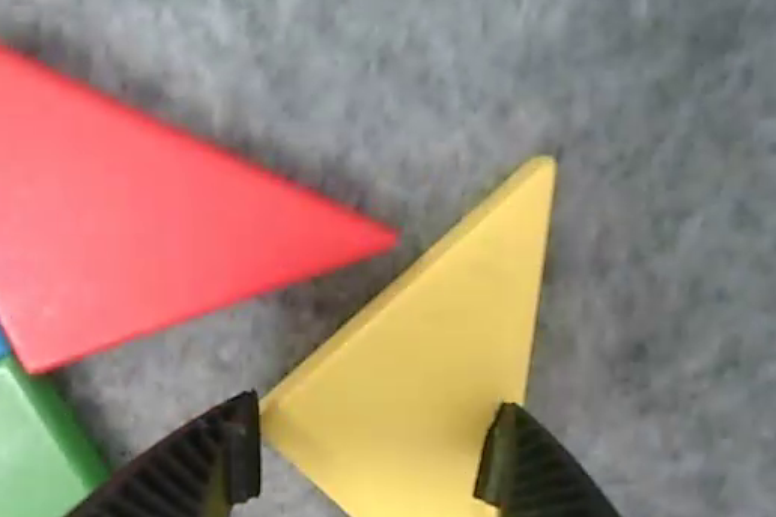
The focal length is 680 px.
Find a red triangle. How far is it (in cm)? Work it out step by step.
Location: (107, 227)
Opposite edges: (3, 327), (111, 99)
Span in the image = √((111 − 3)² + (327 − 99)²) = 252 px
Actual span ≈ 4.2 cm
Distance from the camera = focal length × actual span / span in the image = 680 × 4.2 / 252 = 11.3 cm
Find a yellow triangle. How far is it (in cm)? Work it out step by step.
Location: (384, 415)
Opposite edges: (313, 354), (524, 394)
Span in the image = √((524 − 313)² + (394 − 354)²) = 215 px
Actual span ≈ 3.9 cm
Distance from the camera = focal length × actual span / span in the image = 680 × 3.9 / 215 = 12.3 cm
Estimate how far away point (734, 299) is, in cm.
12.6
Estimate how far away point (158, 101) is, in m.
0.114
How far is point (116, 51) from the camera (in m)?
0.112
